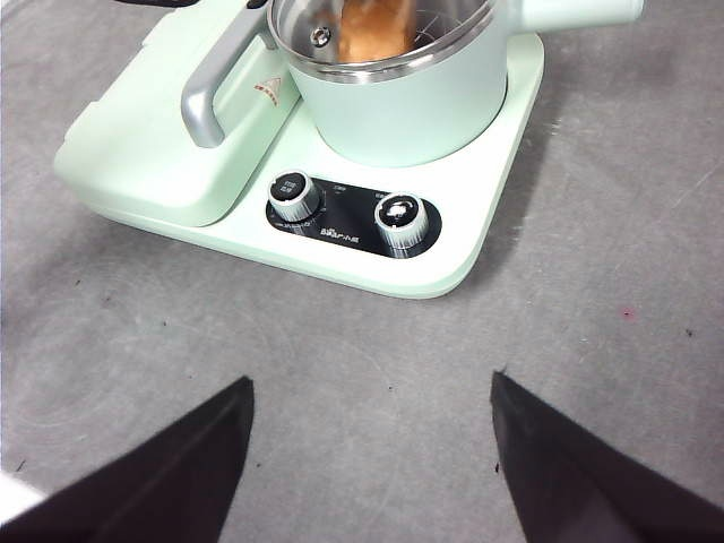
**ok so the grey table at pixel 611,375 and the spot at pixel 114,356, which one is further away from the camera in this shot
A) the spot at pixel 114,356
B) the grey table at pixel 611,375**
A

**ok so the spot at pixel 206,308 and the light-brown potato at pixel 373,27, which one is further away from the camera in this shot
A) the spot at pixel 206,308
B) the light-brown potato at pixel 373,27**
A

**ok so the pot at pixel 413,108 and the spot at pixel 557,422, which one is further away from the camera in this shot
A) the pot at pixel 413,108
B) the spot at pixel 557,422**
A

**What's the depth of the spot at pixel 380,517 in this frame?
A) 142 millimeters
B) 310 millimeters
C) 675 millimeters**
B

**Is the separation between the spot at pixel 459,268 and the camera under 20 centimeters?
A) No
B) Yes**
A

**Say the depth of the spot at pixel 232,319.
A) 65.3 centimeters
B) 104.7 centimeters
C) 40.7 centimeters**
C

